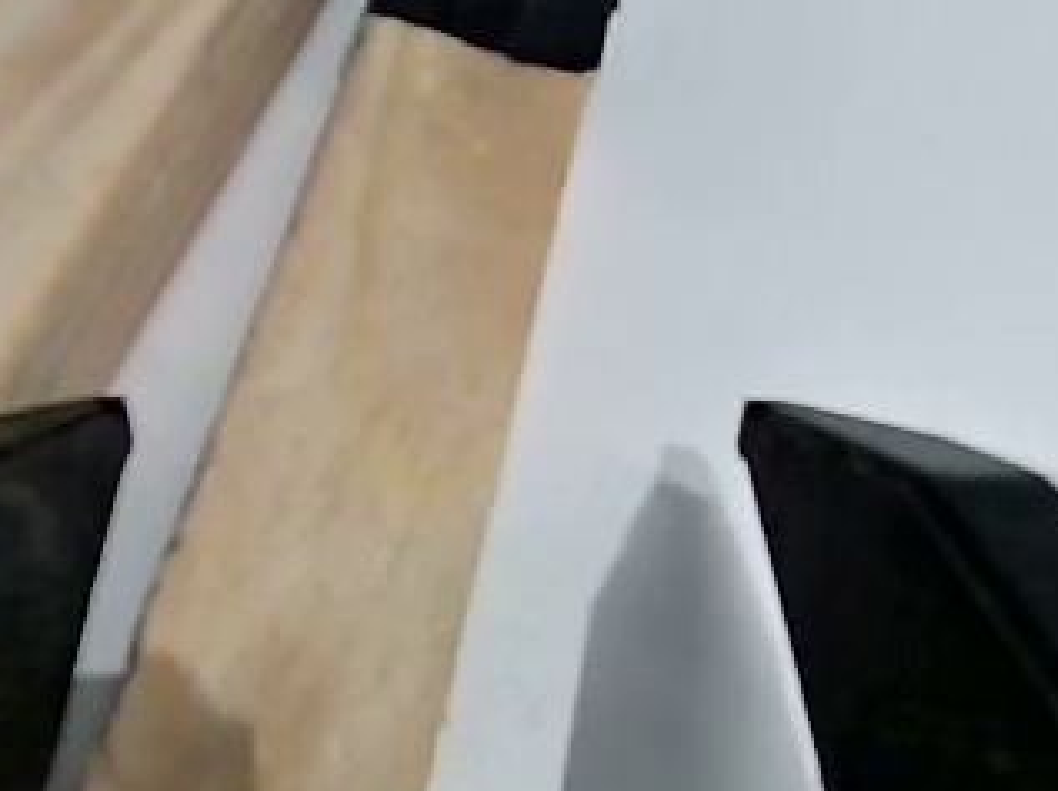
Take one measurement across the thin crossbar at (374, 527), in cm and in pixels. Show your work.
Physical span ≈ 2.6 cm
Edge pixels: (193, 484), (479, 552)
Span in the image = √((479 - 193)² + (552 - 484)²) = 294 px
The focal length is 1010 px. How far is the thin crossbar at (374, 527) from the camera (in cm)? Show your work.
Distance = focal length × physical span / span in the image = 1010 × 2.6 / 294 = 8.9 cm
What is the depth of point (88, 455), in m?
0.086
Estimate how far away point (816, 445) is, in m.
0.084
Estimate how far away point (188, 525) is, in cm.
9.0
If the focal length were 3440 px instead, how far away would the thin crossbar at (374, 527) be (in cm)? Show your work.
Distance = focal length × physical span / span in the image = 3440 × 2.6 / 294 = 30.4 cm
